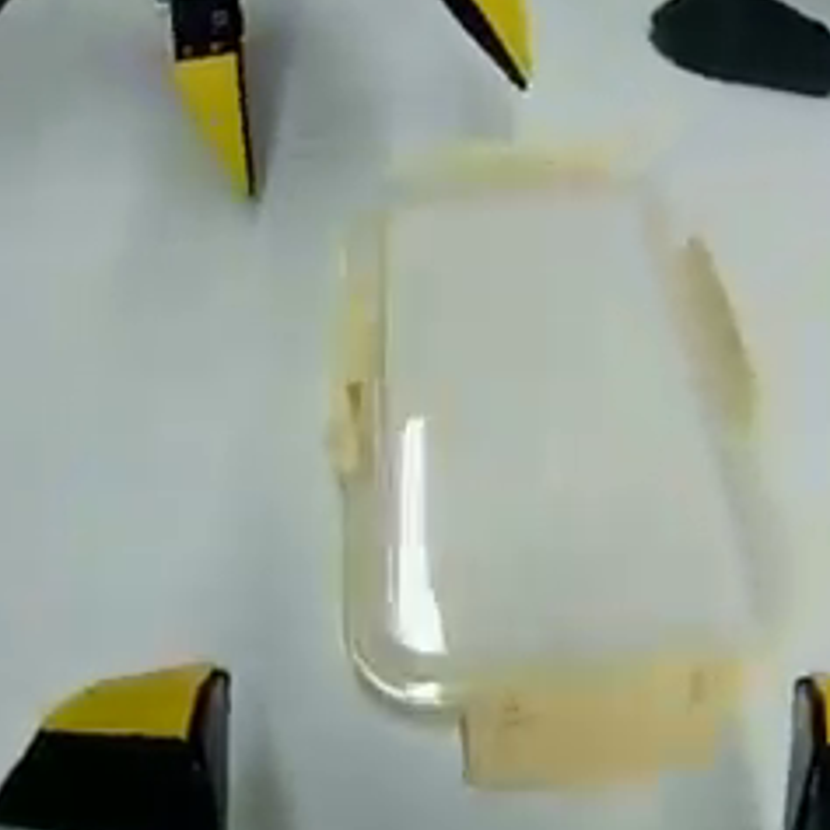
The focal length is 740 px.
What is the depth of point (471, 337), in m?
0.221
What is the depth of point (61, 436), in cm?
18.8
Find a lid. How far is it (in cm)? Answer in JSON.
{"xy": [555, 579], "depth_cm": 17.5}
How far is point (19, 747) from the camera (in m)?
0.131
